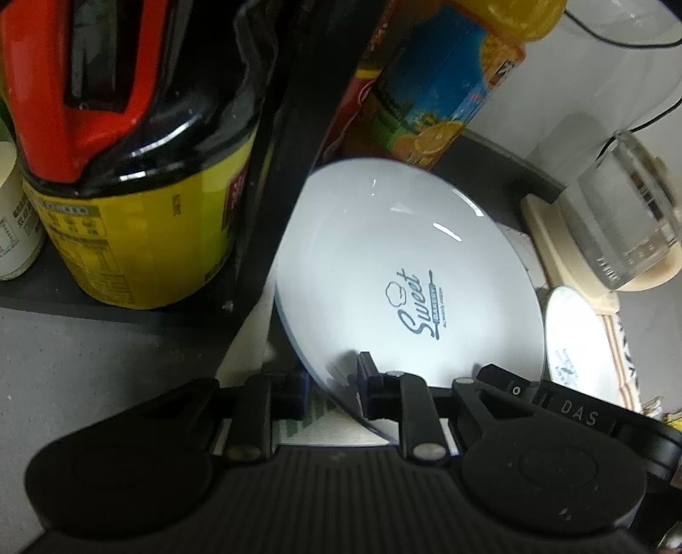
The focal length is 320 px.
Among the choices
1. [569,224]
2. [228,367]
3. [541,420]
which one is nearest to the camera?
[541,420]

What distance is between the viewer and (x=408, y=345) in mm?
192

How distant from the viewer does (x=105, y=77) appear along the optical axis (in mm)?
53

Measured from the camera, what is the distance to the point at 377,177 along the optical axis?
0.22 metres

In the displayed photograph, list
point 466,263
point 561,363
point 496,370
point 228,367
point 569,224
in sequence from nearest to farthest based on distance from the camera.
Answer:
point 228,367, point 496,370, point 466,263, point 561,363, point 569,224

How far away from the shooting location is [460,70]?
6.32 inches

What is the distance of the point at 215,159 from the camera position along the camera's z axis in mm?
87

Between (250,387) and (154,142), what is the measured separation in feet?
0.26

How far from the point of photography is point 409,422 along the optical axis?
74 mm

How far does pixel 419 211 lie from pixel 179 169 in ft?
0.62

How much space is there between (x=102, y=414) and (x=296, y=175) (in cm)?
15.4

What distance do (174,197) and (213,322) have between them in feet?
0.27

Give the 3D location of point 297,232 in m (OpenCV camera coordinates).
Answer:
(-0.022, -0.030, 0.179)

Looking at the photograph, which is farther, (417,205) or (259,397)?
(417,205)

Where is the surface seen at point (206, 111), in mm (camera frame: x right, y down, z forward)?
(-37, -49, 75)

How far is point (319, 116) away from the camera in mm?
59

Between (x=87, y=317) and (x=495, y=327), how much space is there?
0.27 meters

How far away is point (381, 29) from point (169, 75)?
0.17 metres

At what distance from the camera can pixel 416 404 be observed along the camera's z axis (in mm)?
83

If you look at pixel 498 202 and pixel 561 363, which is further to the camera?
pixel 498 202

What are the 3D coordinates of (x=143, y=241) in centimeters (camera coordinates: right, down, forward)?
(-6.4, -1.4, 9.2)

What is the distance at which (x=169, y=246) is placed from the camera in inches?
3.98
